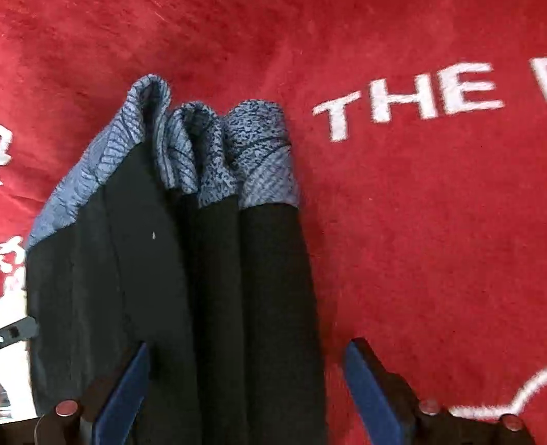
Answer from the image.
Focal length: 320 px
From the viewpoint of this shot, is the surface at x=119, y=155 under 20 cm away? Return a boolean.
true
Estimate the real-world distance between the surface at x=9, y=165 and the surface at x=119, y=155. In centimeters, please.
24.4 cm
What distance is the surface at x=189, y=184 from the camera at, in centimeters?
11.2 cm
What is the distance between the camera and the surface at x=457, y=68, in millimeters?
114 mm
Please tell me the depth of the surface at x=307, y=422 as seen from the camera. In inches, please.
3.8 in
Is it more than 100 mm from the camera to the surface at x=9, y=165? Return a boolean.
true
